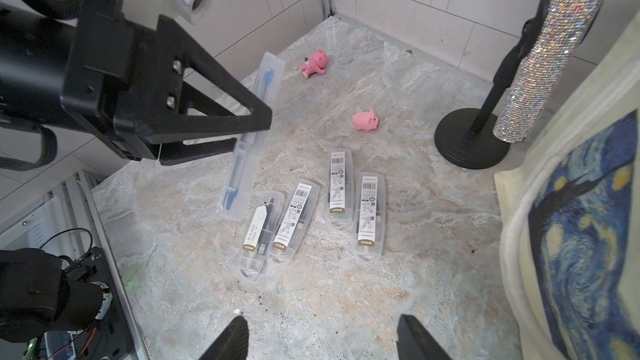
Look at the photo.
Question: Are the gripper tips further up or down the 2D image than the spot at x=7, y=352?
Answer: up

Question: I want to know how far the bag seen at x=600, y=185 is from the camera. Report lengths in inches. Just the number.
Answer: 7.0

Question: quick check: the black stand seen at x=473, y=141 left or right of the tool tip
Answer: right

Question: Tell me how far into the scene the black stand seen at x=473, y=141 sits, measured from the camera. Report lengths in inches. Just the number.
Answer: 15.4

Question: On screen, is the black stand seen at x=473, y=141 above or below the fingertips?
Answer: above

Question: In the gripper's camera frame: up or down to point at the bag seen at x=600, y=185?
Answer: up

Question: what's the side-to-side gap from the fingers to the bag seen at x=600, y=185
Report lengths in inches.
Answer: 8.2 to the right

